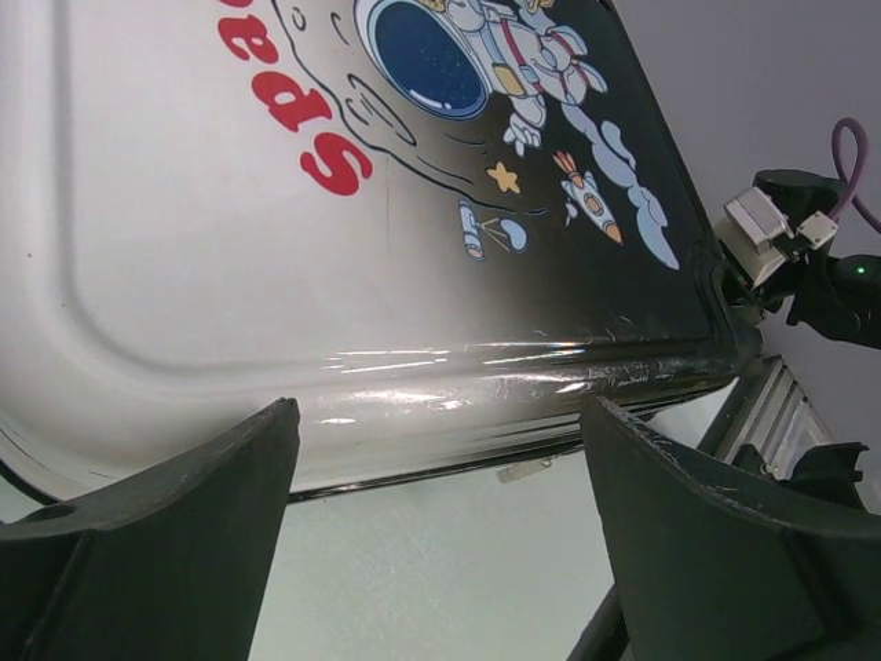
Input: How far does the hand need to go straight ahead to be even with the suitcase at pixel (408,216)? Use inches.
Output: about 3.6 inches
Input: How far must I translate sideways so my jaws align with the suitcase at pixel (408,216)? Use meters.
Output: left by 0.011 meters
